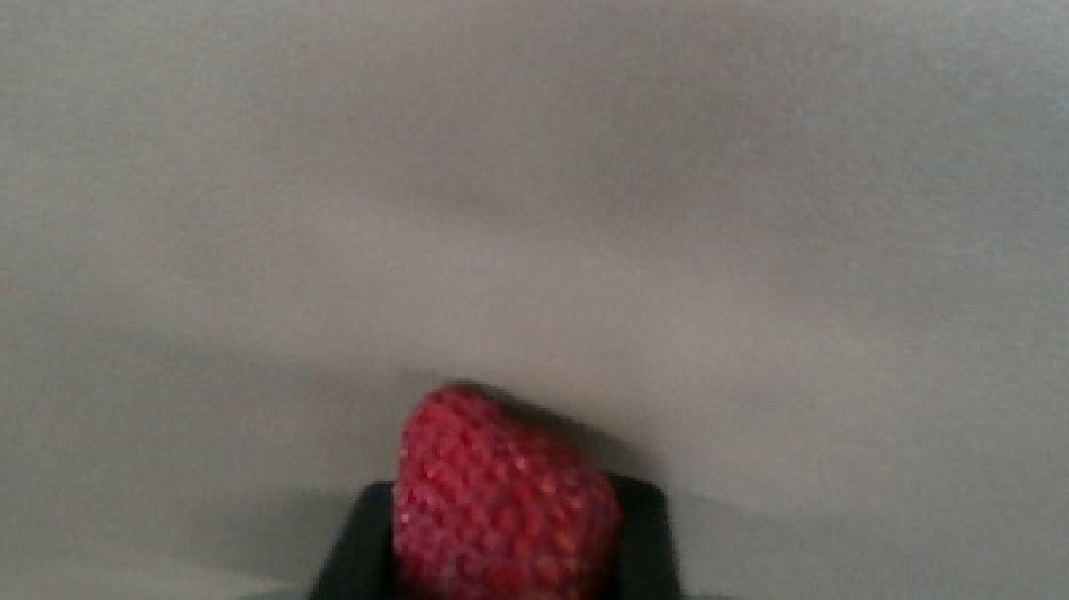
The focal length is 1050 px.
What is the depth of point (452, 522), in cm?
13.2
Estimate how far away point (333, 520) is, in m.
0.154
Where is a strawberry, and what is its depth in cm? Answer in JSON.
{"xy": [503, 533], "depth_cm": 13.0}
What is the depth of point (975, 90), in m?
0.134
